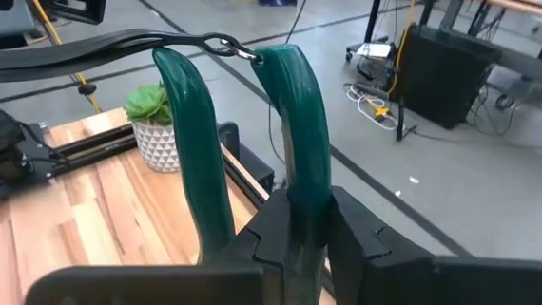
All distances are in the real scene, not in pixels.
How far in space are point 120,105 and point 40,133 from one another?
72.27 inches

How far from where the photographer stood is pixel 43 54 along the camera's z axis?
0.301ft

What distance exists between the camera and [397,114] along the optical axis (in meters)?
2.369

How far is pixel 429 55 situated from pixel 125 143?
2.093 metres

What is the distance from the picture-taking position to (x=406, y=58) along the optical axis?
2216 mm

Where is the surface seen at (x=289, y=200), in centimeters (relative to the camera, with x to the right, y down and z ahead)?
(0.6, 1.4, 9.3)

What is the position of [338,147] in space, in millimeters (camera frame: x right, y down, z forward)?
(461, -32, 2076)

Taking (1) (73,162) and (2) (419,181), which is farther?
(2) (419,181)

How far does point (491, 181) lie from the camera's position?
1.882 meters

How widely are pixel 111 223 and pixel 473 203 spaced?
1.878 m

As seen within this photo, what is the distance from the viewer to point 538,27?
362.4 cm

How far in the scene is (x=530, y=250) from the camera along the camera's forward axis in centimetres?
153.0

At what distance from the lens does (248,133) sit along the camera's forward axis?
7.079 ft

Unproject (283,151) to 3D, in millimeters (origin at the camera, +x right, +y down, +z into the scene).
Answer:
(85, -6, 2025)

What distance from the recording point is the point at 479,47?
1995mm

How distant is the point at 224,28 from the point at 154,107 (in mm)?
3305

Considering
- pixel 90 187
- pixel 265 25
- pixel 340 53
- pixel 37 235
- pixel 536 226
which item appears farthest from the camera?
pixel 265 25

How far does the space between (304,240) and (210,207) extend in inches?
1.21

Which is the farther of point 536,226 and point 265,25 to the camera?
point 265,25

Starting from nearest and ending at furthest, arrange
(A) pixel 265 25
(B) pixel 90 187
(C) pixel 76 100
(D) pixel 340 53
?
(B) pixel 90 187
(C) pixel 76 100
(D) pixel 340 53
(A) pixel 265 25

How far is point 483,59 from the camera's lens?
1883mm

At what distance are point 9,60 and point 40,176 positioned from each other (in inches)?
26.21

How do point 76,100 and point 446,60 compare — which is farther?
point 76,100
